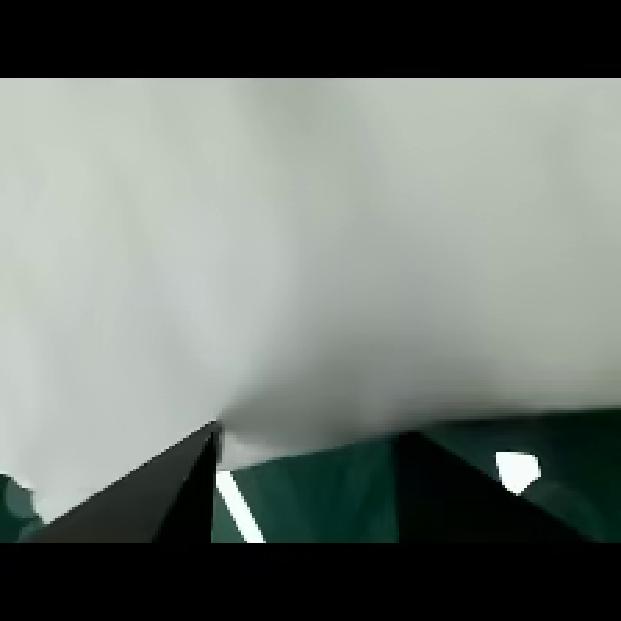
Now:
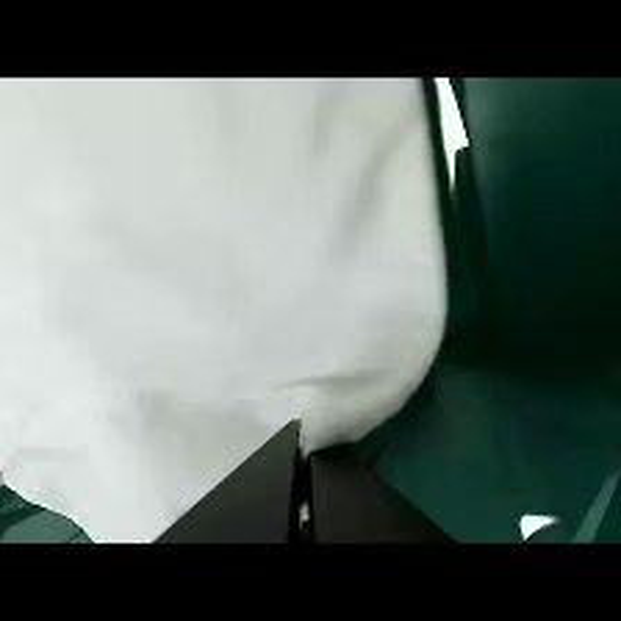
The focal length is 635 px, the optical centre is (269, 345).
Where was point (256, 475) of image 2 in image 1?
on the gripper
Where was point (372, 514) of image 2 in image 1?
on the gripper
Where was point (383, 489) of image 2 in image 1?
on the gripper
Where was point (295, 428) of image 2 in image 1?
on the gripper
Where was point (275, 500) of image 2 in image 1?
on the gripper
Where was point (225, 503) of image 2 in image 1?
on the gripper
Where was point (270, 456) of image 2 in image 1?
on the gripper
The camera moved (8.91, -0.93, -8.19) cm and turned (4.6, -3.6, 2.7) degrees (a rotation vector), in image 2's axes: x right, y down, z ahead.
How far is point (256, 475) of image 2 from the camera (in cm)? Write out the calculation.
In image 1: it moves with the camera, so can't triangulate
Estimated depth ≈ 13.0 cm
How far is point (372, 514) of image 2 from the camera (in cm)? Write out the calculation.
In image 1: it moves with the camera, so can't triangulate
Estimated depth ≈ 11.1 cm
